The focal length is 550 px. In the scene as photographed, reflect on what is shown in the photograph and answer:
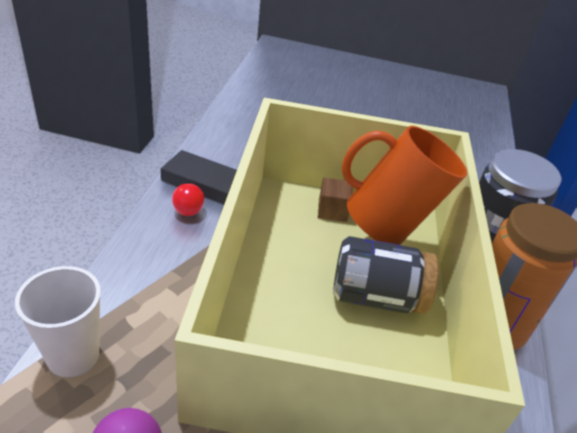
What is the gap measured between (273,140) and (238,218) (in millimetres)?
179

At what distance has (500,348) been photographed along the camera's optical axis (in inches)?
17.22

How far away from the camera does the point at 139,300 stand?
0.581 m

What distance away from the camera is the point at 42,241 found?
1727mm

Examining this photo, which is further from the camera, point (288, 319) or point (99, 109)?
point (99, 109)

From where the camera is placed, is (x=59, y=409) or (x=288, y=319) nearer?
(x=59, y=409)

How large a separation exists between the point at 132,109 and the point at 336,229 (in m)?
1.507

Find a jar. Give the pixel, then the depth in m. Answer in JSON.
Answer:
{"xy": [533, 264], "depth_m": 0.502}

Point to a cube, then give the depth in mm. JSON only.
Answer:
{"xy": [334, 199], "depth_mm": 688}

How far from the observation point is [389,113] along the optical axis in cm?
94.8

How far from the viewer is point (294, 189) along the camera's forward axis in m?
0.750

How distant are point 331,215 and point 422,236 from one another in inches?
4.75

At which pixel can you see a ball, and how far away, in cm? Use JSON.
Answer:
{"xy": [187, 199], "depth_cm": 66.4}

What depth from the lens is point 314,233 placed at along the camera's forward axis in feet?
2.259

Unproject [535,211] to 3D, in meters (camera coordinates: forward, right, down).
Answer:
(0.530, 0.238, -0.005)

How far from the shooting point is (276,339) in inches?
22.05

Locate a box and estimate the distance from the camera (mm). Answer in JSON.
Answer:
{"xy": [199, 175], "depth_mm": 721}

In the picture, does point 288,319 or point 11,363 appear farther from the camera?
point 11,363

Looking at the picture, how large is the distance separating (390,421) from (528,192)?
0.334 metres

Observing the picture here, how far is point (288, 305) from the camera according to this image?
0.596 meters

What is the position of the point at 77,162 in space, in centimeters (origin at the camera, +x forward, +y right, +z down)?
(204.6, -78.8, -20.0)
